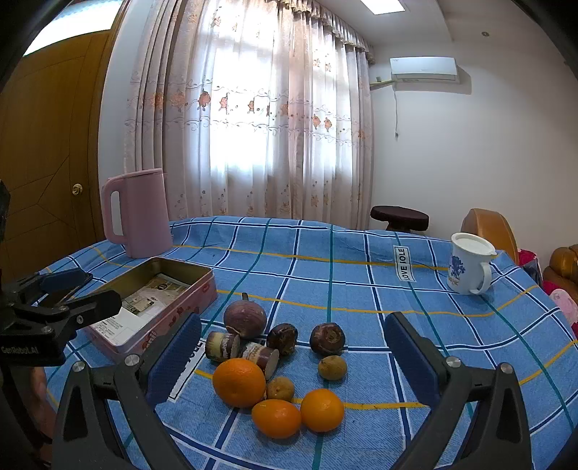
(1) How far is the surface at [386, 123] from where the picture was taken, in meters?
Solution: 2.146 m
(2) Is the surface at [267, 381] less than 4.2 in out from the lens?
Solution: no
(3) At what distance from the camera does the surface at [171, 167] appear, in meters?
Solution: 0.989 m
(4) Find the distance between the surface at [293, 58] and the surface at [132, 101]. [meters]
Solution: 1.230 m
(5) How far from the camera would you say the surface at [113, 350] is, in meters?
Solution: 0.153 m
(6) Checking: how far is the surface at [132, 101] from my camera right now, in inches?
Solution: 26.6 in
